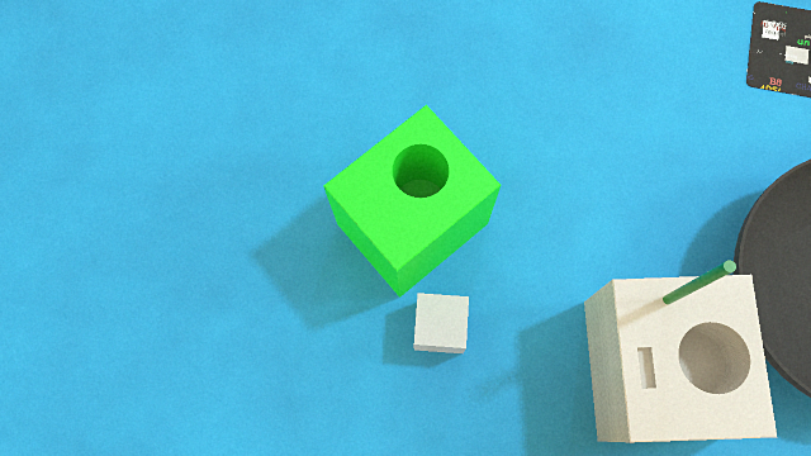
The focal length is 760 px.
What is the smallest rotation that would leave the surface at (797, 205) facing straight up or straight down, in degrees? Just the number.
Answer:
34
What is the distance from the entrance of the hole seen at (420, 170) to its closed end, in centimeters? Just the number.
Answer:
4.9
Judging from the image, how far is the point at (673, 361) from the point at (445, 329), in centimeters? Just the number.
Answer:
10.3
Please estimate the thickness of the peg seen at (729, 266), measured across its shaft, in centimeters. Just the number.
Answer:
0.4
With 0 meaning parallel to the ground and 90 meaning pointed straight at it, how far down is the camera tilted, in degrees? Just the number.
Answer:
75
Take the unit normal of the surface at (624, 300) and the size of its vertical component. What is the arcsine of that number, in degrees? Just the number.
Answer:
90
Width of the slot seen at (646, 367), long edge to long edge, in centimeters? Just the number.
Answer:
0.6
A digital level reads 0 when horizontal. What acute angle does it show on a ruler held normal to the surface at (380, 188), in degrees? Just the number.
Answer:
90
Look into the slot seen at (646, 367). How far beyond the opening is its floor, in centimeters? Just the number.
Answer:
0.5
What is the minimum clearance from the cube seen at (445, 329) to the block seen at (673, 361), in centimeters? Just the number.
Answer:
6.1
